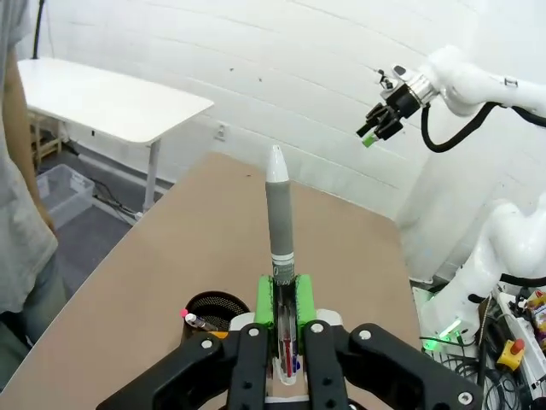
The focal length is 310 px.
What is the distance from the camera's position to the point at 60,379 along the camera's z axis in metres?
0.28

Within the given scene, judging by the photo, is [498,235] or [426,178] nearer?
[498,235]

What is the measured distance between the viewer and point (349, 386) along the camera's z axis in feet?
1.32

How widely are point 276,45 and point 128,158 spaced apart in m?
1.36

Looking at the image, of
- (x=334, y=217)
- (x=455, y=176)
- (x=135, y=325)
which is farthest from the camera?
(x=455, y=176)

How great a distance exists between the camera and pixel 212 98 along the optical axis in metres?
1.74

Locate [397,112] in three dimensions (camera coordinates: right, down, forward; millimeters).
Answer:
(297, -231, 675)

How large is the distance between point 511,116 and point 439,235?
92.1 cm

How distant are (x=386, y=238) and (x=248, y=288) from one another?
0.45 metres

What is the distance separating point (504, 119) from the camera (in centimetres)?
140.9

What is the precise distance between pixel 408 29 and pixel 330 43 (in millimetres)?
430

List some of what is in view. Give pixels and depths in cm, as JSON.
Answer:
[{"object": "holder", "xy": [208, 307], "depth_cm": 36.5}]

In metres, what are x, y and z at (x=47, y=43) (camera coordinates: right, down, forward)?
(-1.739, -1.272, 1.676)

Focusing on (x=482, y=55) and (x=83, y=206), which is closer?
(x=482, y=55)

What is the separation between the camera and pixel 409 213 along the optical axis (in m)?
1.84

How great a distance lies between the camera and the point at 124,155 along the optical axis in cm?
211.9

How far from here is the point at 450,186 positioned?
1.69 meters

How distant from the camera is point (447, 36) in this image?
128.1 centimetres
